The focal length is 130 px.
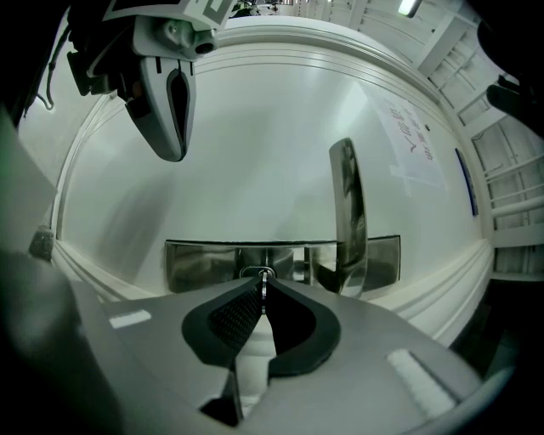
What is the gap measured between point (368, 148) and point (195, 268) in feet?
0.995

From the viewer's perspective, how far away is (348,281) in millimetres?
76

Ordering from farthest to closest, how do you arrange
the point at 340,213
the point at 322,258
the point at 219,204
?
the point at 219,204
the point at 322,258
the point at 340,213

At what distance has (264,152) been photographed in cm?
16.5

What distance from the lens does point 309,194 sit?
154 mm

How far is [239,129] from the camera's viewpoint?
0.567ft

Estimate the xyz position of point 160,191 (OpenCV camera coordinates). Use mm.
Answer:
(-164, -34, 154)

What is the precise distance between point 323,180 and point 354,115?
0.173m

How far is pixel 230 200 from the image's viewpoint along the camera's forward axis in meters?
0.153

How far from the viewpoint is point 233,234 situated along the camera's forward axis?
0.145 metres

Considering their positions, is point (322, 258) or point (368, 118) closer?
point (322, 258)

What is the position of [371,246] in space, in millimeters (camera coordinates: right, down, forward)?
(130, 42, 138)

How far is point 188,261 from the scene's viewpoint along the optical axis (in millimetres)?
129

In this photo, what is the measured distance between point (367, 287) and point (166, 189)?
0.306 m

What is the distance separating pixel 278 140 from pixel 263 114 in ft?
0.209

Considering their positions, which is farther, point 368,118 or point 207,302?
point 368,118

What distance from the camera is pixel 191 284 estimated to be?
4.89 inches
